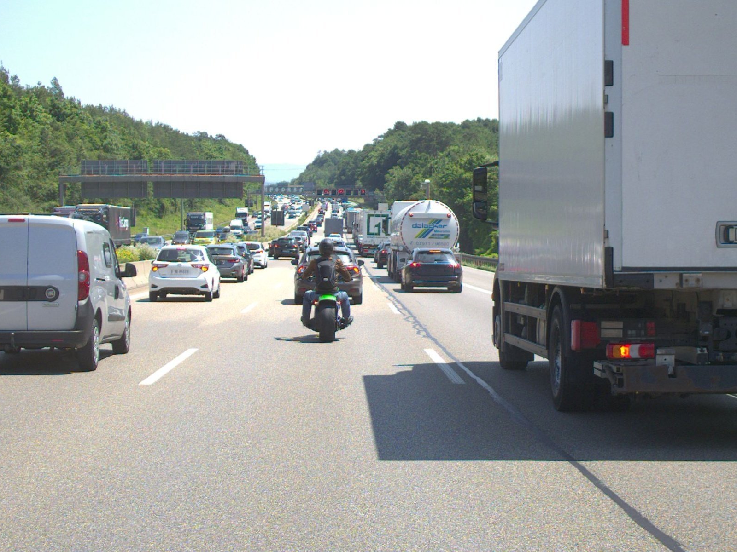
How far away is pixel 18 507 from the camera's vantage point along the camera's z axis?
29.8 feet

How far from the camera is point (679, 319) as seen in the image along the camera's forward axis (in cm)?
1370

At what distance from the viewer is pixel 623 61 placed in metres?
11.5

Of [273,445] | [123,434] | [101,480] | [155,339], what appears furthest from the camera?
[155,339]

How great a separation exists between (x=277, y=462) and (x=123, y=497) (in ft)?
5.73

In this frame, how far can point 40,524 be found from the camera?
8.49m

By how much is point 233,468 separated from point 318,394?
5197 millimetres

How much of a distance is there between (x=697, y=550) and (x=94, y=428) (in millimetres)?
6353

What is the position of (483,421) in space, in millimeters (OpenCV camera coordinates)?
(1002, 1259, 13746)

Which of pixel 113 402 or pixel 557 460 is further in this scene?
pixel 113 402

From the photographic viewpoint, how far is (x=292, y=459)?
1120 cm

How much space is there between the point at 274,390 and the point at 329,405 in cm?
167

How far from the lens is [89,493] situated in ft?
31.5

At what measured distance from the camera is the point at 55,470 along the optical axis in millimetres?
10604

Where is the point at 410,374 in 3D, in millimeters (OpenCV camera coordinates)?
(496, 1172, 18882)

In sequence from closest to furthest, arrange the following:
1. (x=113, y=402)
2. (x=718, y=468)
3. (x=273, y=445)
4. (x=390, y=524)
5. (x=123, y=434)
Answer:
(x=390, y=524), (x=718, y=468), (x=273, y=445), (x=123, y=434), (x=113, y=402)

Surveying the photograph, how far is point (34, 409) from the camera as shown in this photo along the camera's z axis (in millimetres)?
14522

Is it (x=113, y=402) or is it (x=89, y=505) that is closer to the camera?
(x=89, y=505)

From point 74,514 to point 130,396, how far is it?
276 inches

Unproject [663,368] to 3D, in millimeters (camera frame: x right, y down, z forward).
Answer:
(2211, 687, 11828)

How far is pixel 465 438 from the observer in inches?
495

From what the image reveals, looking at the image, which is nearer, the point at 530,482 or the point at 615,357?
the point at 530,482

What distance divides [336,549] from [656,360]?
14.2 ft
